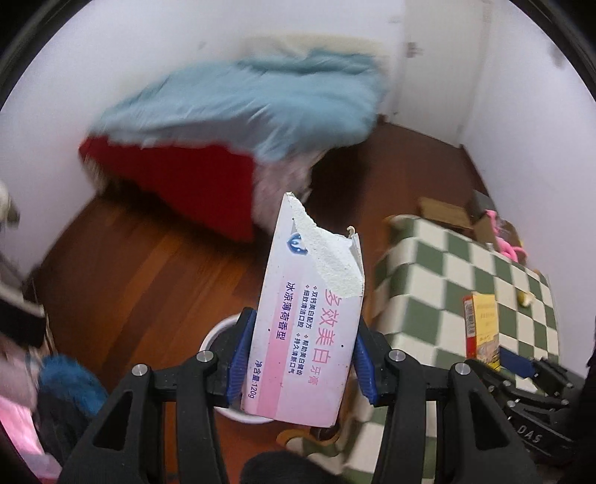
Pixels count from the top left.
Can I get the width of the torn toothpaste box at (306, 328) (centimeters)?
About 4.4 cm
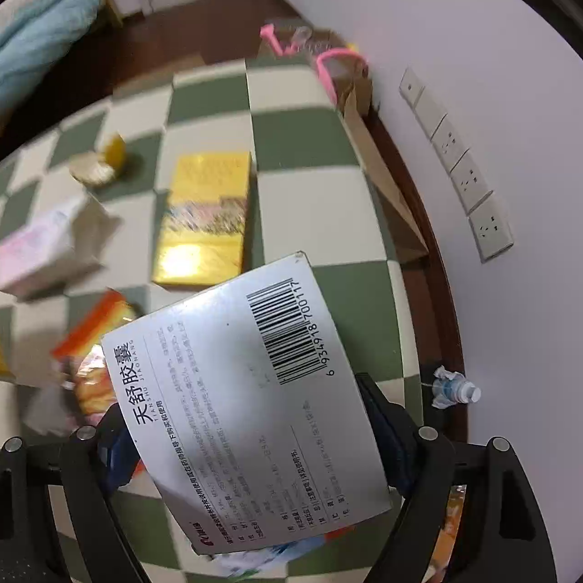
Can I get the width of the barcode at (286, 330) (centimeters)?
About 1.3 cm
